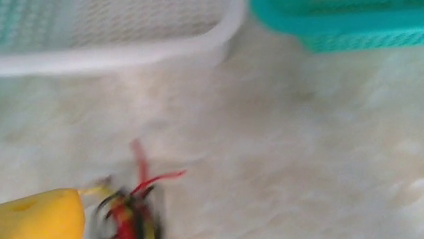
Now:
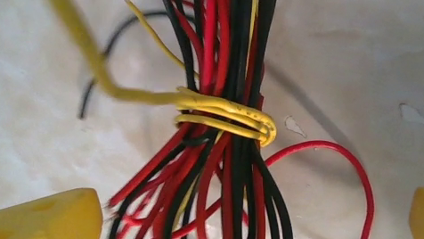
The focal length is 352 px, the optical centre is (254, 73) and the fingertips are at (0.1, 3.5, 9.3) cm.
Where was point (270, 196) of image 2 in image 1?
out of view
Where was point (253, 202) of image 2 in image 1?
out of view
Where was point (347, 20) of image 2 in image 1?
[205, 225]
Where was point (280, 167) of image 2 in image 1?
out of view
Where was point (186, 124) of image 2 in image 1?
out of view
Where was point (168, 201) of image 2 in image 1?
out of view
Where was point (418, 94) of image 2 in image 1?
out of view
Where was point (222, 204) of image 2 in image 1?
out of view
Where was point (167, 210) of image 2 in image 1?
out of view
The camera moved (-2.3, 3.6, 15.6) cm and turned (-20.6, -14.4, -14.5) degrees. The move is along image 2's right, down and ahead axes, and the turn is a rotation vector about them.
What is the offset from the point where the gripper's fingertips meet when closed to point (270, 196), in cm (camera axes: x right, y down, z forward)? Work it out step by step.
Same point in image 1: out of view, so can't triangulate
Estimated depth: about 12.5 cm
Right of the camera = (x - centre x) * depth / focal length = (270 - 254) * 12.5 / 352 = 0.6 cm
Down from the camera = (y - centre y) * depth / focal length = (196 - 73) * 12.5 / 352 = 4.4 cm
Offset = (right, down, depth) - fingertips = (0.6, 4.4, 12.5) - (0.1, 3.5, 9.3) = (0.5, 0.9, 3.2) cm
Between the fingers? no
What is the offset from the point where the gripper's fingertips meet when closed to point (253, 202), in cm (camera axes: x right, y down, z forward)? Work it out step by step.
Same point in image 1: out of view, so can't triangulate
Estimated depth: about 12.4 cm
Right of the camera = (x - centre x) * depth / focal length = (253 - 254) * 12.4 / 352 = 0.0 cm
Down from the camera = (y - centre y) * depth / focal length = (202 - 73) * 12.4 / 352 = 4.5 cm
Offset = (right, down, depth) - fingertips = (0.0, 4.5, 12.4) - (0.1, 3.5, 9.3) = (-0.1, 1.0, 3.1) cm
Between the fingers? no
